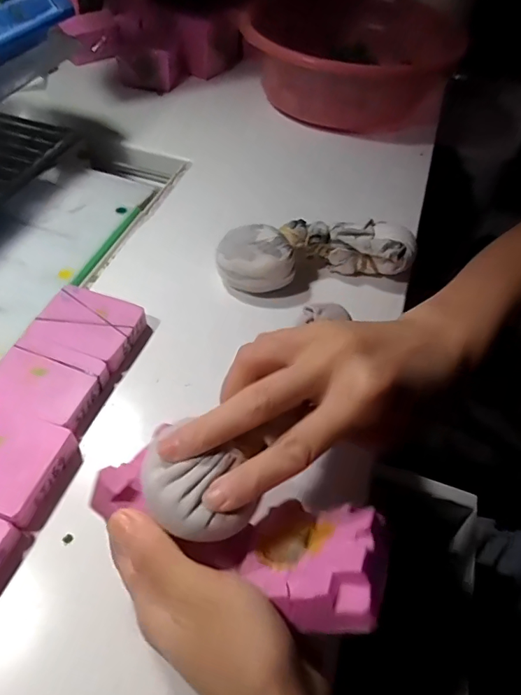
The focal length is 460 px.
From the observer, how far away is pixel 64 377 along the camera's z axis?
0.311 meters

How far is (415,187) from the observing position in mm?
595

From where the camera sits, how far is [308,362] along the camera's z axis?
20.6 cm

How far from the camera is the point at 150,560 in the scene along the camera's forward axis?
191 millimetres

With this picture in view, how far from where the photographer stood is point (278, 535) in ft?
0.732

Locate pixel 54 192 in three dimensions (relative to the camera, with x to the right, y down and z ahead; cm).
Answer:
(-20.3, -15.2, 44.8)

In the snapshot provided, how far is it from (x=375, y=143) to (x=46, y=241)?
1.282 feet

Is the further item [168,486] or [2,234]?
[2,234]

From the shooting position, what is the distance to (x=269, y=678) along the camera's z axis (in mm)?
168

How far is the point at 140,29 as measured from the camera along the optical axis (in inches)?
24.81

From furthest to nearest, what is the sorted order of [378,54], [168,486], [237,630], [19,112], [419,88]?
1. [378,54]
2. [19,112]
3. [419,88]
4. [168,486]
5. [237,630]

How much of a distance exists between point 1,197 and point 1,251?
0.277 ft

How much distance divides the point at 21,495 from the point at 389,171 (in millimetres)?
542

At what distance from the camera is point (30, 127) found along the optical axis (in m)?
0.527

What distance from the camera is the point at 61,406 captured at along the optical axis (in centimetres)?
29.7

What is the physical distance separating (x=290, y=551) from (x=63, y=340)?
0.215 metres

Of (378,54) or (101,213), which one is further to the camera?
(378,54)

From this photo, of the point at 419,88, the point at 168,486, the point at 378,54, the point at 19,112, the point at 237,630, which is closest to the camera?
the point at 237,630

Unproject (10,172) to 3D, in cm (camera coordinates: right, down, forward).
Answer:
(-26.0, -18.2, 47.3)

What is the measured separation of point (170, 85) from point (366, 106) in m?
0.275

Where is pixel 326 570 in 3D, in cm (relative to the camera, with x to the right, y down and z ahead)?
(2.6, 8.9, 18.7)

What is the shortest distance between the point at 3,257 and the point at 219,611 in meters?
0.335

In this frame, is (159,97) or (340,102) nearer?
(340,102)
